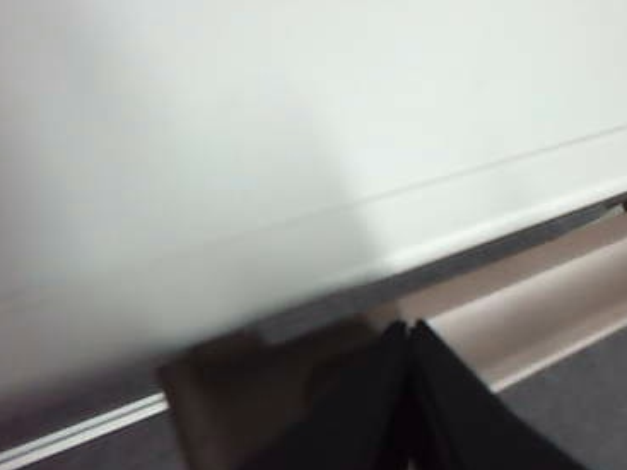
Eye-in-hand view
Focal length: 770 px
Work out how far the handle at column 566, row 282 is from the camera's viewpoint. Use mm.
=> 162 millimetres.
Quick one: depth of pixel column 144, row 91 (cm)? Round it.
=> 13 centimetres.
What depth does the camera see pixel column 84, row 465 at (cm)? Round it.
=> 30 centimetres.
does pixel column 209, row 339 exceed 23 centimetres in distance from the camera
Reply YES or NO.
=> NO.
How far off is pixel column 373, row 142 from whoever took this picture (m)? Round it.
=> 0.14 metres.
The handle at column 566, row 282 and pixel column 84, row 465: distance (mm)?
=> 204 millimetres.
